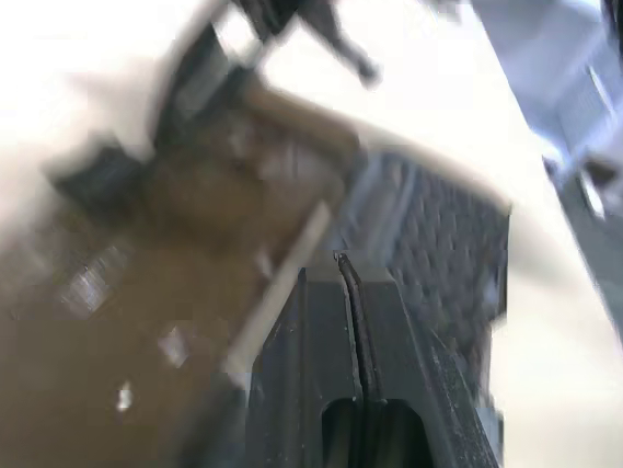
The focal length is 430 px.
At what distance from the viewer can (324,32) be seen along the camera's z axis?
0.183 metres

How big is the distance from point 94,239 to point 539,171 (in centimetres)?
31.9

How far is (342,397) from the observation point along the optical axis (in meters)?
0.056

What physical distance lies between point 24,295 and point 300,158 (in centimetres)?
14.2

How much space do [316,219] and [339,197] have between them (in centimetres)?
2.3

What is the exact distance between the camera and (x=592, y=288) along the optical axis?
0.254 metres

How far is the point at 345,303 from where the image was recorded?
0.072 m

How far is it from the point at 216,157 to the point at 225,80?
3.7cm

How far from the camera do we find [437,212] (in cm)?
23.2

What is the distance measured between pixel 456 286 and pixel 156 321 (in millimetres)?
130

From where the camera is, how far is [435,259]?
20.6 cm

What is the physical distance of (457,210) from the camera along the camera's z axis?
0.240m

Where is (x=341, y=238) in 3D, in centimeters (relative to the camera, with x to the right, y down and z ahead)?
(1.3, 0.2, 19.8)

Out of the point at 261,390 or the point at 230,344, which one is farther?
the point at 230,344

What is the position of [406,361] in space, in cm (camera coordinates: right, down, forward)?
(1.4, 1.8, 6.3)

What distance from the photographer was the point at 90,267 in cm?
15.1

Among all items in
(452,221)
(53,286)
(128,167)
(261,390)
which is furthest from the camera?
(452,221)

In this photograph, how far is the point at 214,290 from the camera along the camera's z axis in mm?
160

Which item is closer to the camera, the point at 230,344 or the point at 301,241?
the point at 230,344

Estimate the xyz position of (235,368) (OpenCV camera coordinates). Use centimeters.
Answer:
(-2.5, 4.5, 14.2)

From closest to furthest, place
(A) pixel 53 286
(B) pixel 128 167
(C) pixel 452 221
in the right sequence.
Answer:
(A) pixel 53 286 → (B) pixel 128 167 → (C) pixel 452 221

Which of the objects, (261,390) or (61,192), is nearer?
(261,390)

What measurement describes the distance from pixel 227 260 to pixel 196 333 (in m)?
0.035
